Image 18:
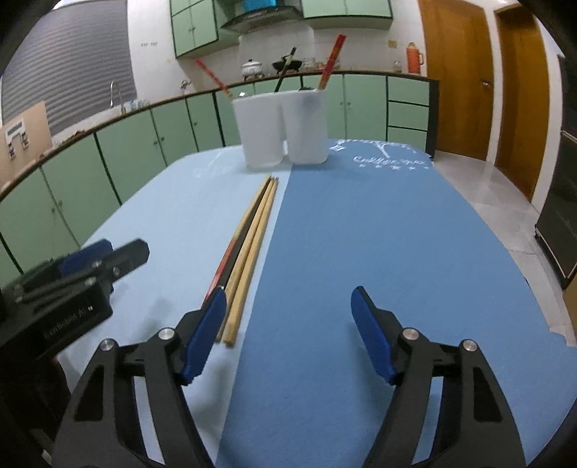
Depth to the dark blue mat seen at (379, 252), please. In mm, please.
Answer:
~175mm
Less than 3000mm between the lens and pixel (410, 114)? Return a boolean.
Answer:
true
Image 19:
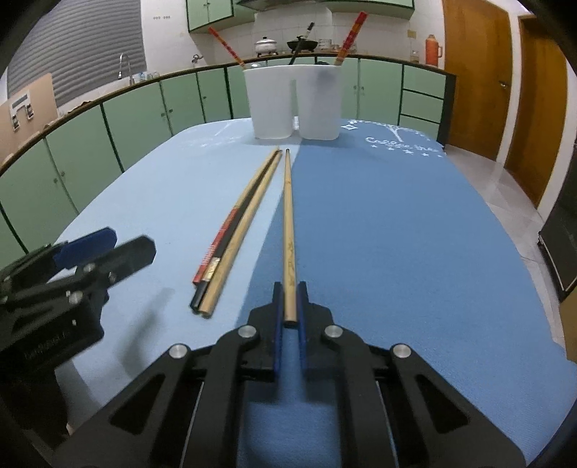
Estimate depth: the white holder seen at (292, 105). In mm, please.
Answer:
~301mm
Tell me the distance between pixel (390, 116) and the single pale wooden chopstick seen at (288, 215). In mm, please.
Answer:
~1904mm
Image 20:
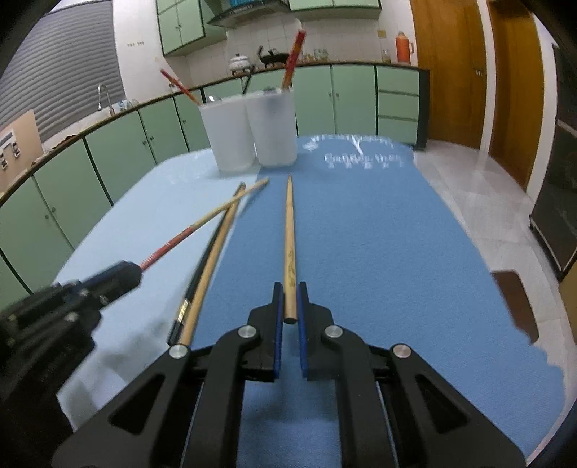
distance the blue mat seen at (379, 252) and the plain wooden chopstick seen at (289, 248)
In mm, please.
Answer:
~81mm
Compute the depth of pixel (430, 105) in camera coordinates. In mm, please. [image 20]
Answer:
~1703mm
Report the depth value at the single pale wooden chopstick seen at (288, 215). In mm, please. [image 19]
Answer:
~174mm
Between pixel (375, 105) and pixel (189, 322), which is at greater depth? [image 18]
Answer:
pixel (375, 105)
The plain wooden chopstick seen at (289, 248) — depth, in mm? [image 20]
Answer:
~158mm
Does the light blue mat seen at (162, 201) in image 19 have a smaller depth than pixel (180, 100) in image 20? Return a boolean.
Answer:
true
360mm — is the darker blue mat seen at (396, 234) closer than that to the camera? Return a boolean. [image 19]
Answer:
true
